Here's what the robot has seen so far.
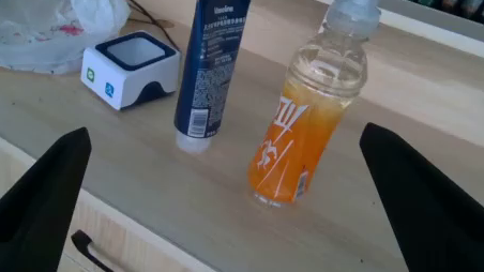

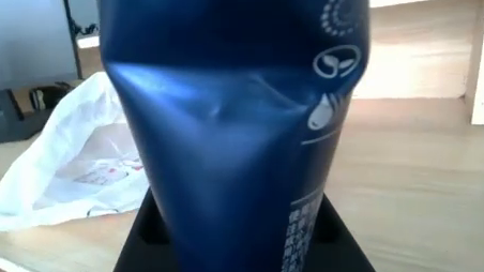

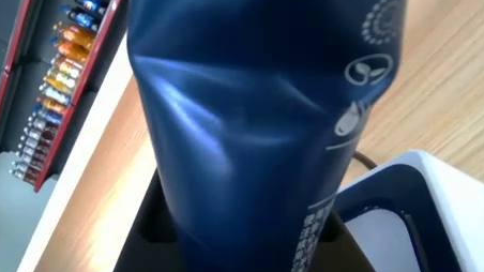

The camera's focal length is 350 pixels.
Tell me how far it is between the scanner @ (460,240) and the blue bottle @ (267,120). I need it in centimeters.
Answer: 8.4 cm.
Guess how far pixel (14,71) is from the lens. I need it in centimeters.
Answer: 179.3 cm.
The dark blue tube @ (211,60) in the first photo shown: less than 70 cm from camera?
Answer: Yep.
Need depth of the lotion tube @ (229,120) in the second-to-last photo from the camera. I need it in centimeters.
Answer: 5.0 cm.
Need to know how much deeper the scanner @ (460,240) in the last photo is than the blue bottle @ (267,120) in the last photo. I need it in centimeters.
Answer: 5.3 cm.
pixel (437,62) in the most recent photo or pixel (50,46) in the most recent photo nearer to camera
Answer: Pixel (437,62) in the most recent photo.
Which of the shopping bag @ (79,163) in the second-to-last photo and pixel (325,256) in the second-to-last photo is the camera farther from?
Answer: The shopping bag @ (79,163) in the second-to-last photo.
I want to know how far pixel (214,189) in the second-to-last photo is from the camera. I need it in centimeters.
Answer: 5.5 cm.
